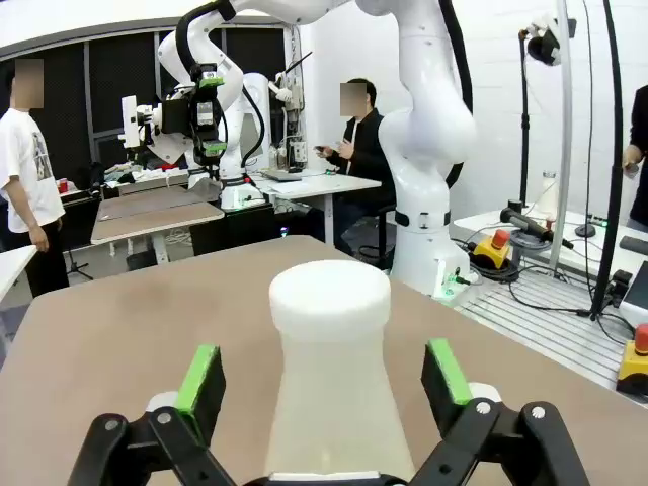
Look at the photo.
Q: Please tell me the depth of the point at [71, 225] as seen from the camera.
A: Roughly 3499 millimeters.
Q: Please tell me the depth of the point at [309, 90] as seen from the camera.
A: Roughly 4360 millimeters.
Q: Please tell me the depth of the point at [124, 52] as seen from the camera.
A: Roughly 3329 millimeters.
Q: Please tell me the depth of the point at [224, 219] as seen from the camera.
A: Roughly 1760 millimeters.
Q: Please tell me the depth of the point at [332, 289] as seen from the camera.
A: Roughly 146 millimeters.
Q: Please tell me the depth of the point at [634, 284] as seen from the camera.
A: Roughly 598 millimeters.
